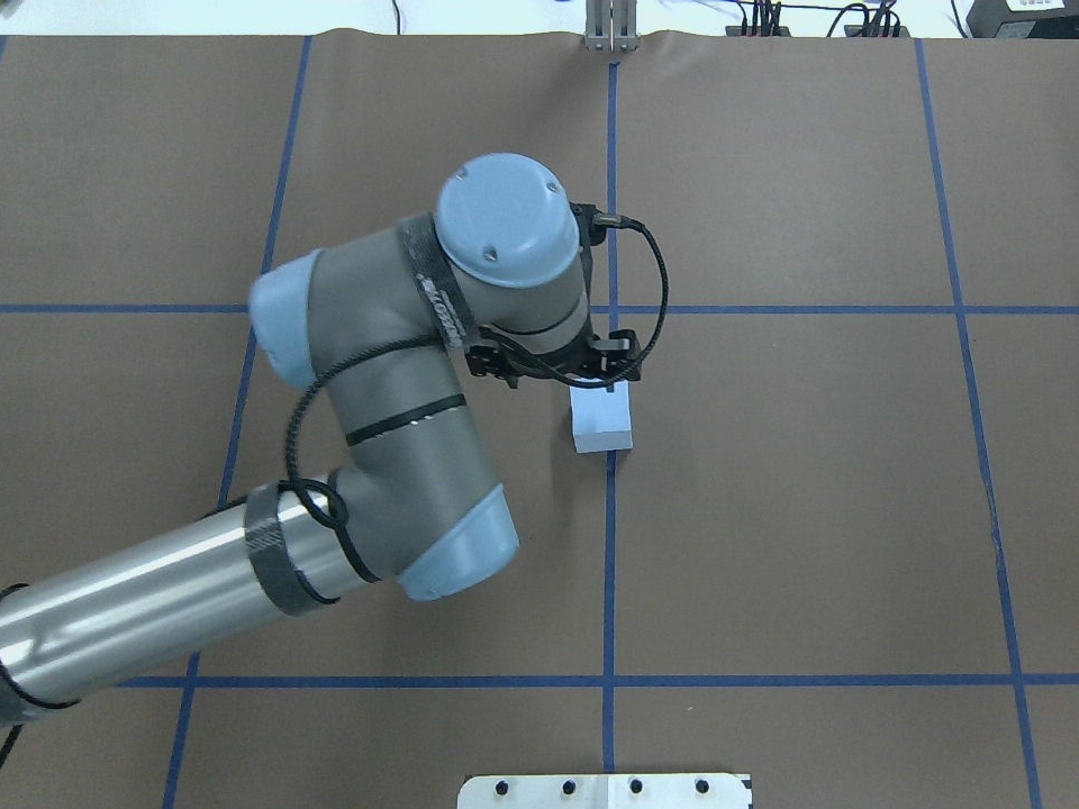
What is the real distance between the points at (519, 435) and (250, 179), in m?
0.473
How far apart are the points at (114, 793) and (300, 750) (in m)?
0.165
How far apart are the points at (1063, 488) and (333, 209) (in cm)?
87.9
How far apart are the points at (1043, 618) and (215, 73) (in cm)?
116.8
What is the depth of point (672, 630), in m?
0.775
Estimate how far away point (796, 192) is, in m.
0.963
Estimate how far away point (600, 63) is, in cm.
102.3
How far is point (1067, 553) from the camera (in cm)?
80.5
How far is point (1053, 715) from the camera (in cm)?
75.1
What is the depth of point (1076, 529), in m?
0.817
